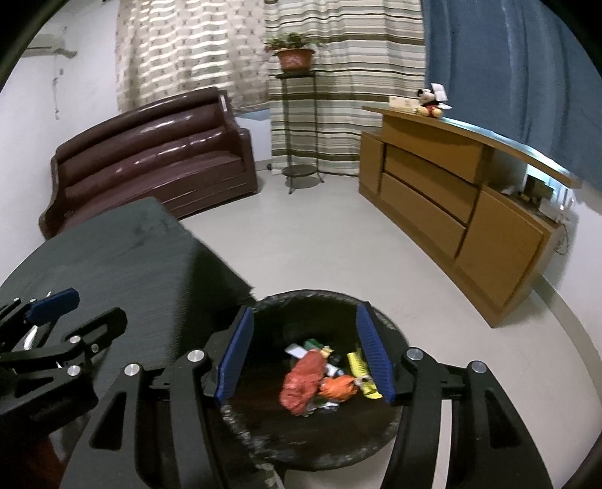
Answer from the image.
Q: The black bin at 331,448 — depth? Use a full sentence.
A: Looking through the camera, the black bin at 331,448 is about 16.8 centimeters away.
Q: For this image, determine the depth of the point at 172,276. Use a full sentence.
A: Looking through the camera, the point at 172,276 is about 20.9 centimeters away.
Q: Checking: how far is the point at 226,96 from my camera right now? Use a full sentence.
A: The range from the camera to the point at 226,96 is 163.8 centimeters.
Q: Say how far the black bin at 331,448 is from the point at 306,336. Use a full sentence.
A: The straight-line distance between the black bin at 331,448 and the point at 306,336 is 19.6 centimeters.
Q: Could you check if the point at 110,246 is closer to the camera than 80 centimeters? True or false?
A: true
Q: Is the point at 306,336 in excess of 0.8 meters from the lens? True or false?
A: false
